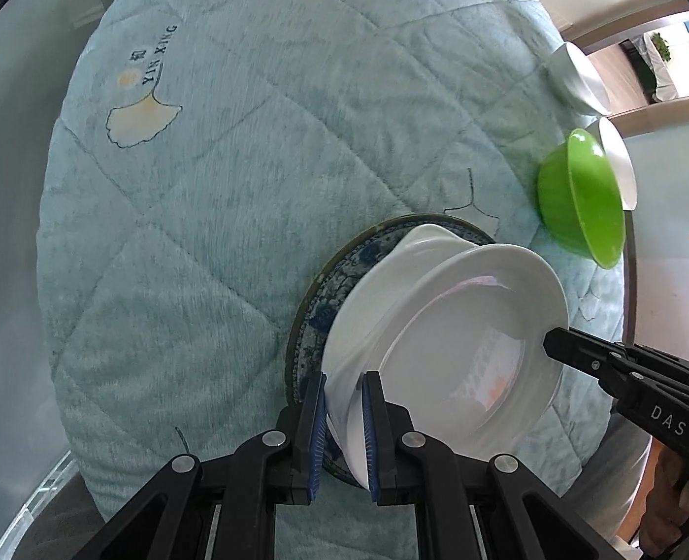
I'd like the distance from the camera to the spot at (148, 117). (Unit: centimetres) It's roughly 12.8 centimeters from the lens.
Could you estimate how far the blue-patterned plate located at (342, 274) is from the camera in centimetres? Maybe 15.2 centimeters.
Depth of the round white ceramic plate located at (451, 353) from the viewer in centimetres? Depth: 15.2 centimeters.
